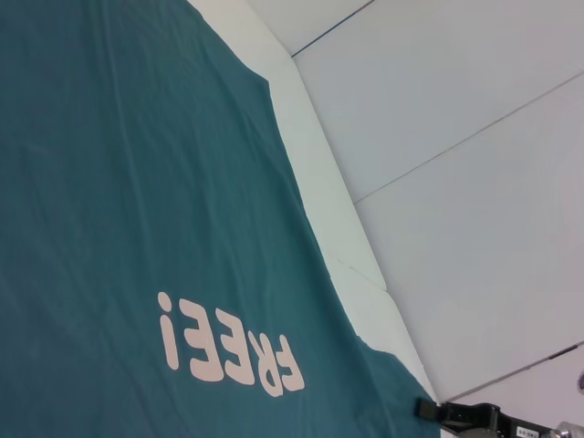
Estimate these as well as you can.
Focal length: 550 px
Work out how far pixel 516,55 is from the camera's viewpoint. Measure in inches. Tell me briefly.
Estimated at 37.0 in.
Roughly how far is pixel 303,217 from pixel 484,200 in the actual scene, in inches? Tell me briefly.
roughly 15.0 in
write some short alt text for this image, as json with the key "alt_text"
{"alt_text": "teal fabric with the word free printed in pale letters, lying over a white surface, with part of a dark gripper at the lower right"}
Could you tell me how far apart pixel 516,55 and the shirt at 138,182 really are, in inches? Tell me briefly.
Around 30.8 in, point to point.
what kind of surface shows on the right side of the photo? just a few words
white panels with thin dark seams
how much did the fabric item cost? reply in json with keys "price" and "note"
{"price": null, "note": "can't tell the price from the photo"}
